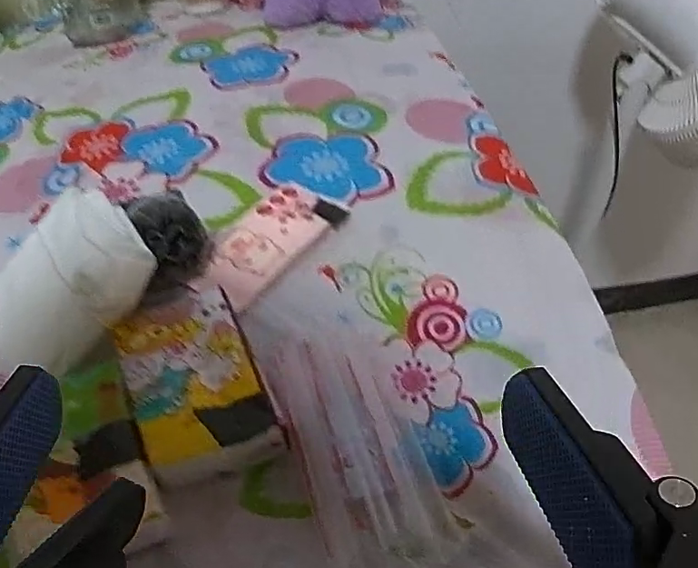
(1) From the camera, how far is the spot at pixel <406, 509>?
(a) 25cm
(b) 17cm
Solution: b
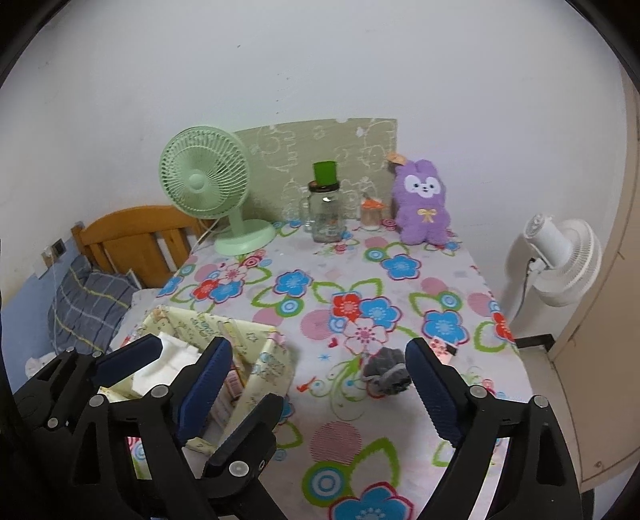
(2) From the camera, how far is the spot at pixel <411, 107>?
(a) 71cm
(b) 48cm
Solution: b
